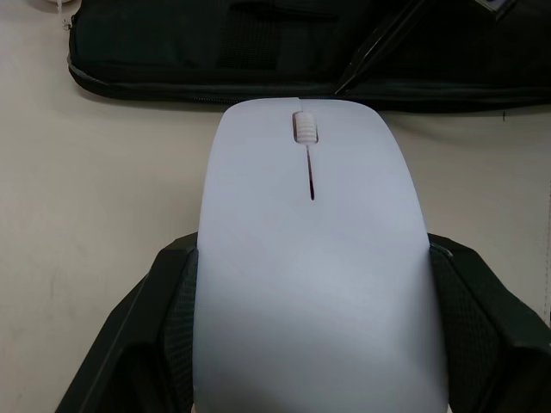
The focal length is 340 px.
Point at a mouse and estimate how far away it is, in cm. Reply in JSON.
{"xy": [318, 318], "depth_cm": 6.9}
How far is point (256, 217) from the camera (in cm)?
8.1
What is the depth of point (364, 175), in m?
0.09
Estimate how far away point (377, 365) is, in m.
0.07
